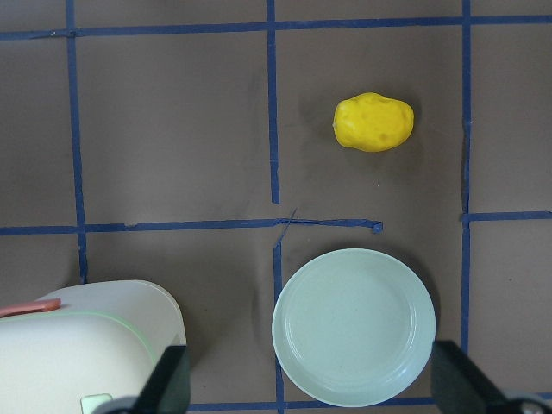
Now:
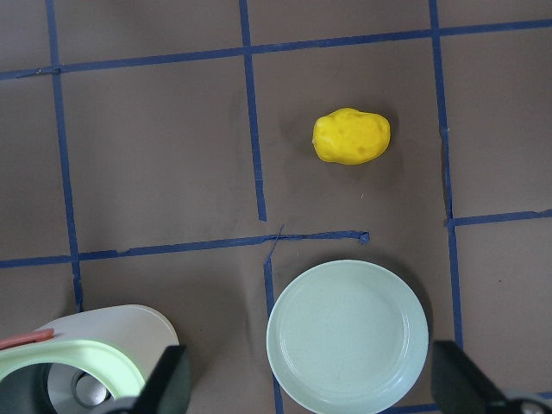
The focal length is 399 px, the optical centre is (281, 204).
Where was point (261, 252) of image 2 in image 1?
[272, 235]
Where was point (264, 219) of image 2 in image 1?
[277, 202]
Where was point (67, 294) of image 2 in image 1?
[72, 265]
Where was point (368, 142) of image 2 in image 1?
[391, 129]
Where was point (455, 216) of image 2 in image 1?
[471, 212]
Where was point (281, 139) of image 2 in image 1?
[300, 120]
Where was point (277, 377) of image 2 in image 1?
[280, 362]
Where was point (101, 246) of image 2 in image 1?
[109, 218]
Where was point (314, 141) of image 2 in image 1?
[335, 124]
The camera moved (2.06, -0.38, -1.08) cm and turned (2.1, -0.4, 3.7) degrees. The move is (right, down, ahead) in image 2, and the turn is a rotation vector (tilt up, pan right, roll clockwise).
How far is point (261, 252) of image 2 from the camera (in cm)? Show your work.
In image 1: (272, 235)
Lens distortion: small
Without the rotation = (272, 235) rotated by (-2.1, 0.4, -3.7) degrees = (277, 250)
Shift in x = 277 - 261 = 16 px
Pixels from centre = 277 - 281 = -4 px
Depth = (focal length · move right - pixels from centre · move ahead) / shift = (399 · 2.06 - (-4) · (-1.08)) / 16 = (821.94 - 4.32) / 16 = 817.62 / 16 = 51.1 cm
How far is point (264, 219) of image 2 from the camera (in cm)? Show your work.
In image 1: (277, 202)
Lens distortion: small
Without the rotation = (277, 202) rotated by (-2.1, 0.4, -3.7) degrees = (280, 217)
Shift in x = 280 - 264 = 16 px
Pixels from centre = 280 - 281 = -1 px
Depth = (focal length · move right - pixels from centre · move ahead) / shift = (399 · 2.06 - (-1) · (-1.08)) / 16 = (821.94 - 1.08) / 16 = 820.86 / 16 = 51.3 cm
